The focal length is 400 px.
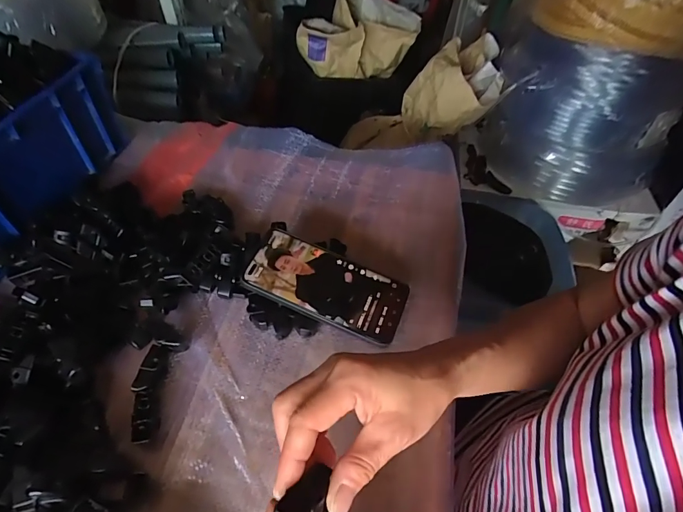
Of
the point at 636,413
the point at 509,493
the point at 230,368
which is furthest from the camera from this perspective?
the point at 230,368

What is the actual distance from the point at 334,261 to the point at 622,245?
2.844ft

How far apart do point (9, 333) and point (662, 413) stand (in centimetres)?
48.1

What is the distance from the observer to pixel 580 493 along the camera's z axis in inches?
7.62

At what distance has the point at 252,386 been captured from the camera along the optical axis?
14.29 inches

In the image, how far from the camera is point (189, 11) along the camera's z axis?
0.97 m

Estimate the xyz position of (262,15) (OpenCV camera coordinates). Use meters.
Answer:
(-0.246, -0.729, 1.272)

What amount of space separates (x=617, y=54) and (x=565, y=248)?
1.399 ft

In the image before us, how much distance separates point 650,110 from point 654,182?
0.659ft

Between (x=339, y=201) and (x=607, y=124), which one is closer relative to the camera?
(x=339, y=201)

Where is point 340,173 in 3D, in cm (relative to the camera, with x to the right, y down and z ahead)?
(-0.3, -11.5, 57.9)

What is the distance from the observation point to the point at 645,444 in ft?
0.59

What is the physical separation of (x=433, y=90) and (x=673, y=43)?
15.05 inches

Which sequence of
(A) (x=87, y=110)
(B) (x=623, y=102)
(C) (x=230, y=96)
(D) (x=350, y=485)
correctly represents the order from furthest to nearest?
(C) (x=230, y=96)
(B) (x=623, y=102)
(A) (x=87, y=110)
(D) (x=350, y=485)

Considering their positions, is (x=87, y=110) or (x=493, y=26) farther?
(x=493, y=26)

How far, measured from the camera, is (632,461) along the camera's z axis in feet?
0.60

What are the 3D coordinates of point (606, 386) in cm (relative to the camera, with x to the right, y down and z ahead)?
(13.9, 6.9, 21.1)

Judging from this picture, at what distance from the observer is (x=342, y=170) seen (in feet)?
1.92

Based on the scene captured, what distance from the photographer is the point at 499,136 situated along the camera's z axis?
3.194ft

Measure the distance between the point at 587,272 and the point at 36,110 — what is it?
116.6cm

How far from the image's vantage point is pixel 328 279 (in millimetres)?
412

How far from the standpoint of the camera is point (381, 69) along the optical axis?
1.23 meters

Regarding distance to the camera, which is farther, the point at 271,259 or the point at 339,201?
the point at 339,201
